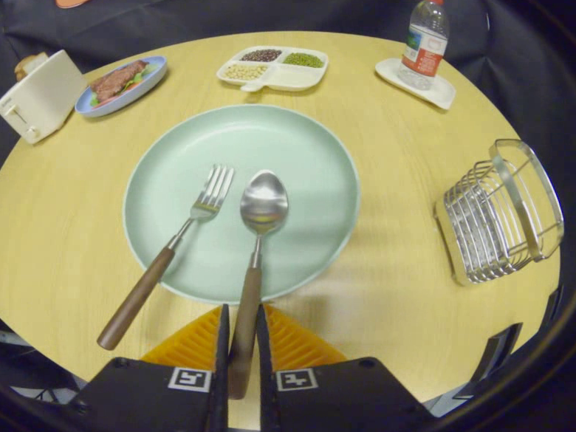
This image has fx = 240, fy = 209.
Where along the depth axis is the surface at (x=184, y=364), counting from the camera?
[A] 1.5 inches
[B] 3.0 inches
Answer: B
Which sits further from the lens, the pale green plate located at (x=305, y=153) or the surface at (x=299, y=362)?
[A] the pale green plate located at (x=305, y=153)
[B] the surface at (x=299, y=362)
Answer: A
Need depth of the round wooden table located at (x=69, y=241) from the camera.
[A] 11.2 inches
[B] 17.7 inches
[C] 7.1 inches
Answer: C
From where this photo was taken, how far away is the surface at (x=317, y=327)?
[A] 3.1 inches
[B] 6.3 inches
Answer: B
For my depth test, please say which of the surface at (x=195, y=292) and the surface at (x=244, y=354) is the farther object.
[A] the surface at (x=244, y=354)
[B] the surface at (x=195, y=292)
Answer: B
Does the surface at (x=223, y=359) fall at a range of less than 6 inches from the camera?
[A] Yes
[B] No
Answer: A
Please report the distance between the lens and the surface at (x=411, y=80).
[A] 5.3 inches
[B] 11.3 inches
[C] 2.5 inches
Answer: B
